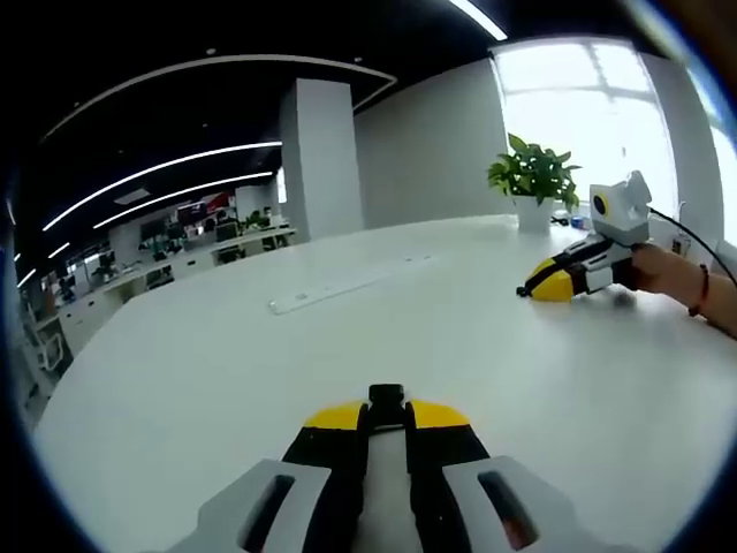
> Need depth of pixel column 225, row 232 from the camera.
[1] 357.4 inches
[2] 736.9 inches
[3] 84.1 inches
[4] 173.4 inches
3
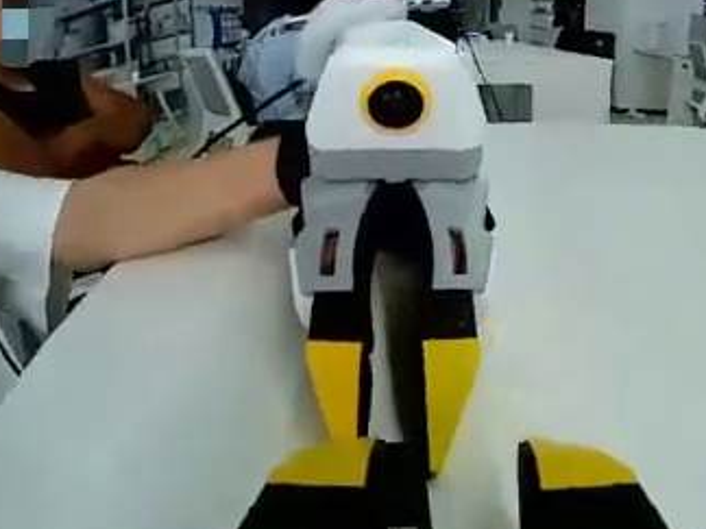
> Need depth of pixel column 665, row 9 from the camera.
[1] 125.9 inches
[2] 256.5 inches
1
